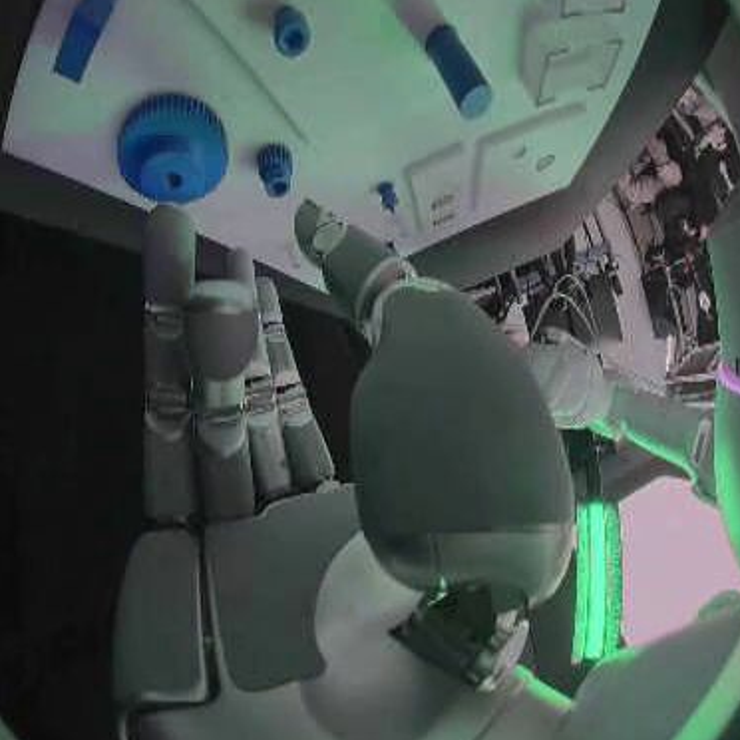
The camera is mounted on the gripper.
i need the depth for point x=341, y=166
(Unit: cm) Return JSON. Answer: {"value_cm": 17.1}
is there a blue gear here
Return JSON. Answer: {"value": true}
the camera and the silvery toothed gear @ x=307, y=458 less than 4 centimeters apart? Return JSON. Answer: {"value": null}
